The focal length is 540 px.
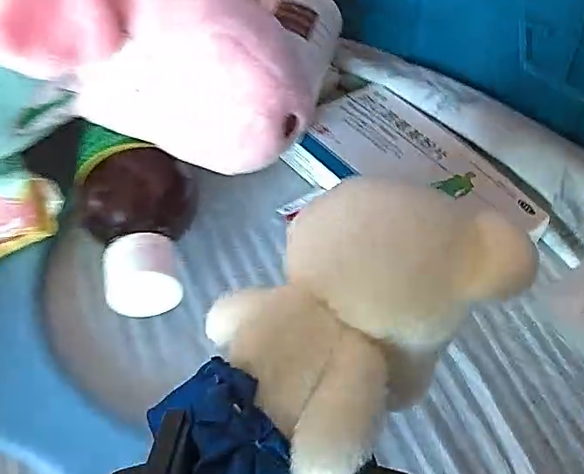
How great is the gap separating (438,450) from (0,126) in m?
0.21

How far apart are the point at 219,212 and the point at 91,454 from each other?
0.410ft

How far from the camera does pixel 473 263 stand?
104 millimetres

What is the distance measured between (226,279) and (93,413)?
7.8 cm

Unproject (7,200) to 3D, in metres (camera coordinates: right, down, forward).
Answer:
(-0.121, -0.018, 0.207)

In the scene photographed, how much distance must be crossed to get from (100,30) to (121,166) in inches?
2.53

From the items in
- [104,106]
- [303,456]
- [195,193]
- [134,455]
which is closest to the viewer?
[303,456]

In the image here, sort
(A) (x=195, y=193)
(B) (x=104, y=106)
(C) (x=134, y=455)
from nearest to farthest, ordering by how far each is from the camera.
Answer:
(C) (x=134, y=455) → (B) (x=104, y=106) → (A) (x=195, y=193)

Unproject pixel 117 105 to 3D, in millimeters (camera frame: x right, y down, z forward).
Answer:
(-66, -52, 195)

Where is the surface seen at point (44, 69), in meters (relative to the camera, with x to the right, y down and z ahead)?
(-0.086, -0.061, 0.170)

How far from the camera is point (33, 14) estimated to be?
0.16 metres

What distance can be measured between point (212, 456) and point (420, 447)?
0.11 metres

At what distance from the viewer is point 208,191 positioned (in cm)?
26.0

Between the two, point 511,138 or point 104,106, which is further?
point 511,138

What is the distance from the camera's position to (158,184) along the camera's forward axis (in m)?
0.22

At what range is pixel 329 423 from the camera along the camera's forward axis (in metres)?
0.09

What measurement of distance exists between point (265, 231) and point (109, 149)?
0.08 metres

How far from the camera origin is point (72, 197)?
252mm

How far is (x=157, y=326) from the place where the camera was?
208mm

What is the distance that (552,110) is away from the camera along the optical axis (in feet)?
0.70

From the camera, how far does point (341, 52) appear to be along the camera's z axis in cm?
30.6

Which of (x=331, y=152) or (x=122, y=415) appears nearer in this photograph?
(x=122, y=415)

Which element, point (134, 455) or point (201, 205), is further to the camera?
point (201, 205)
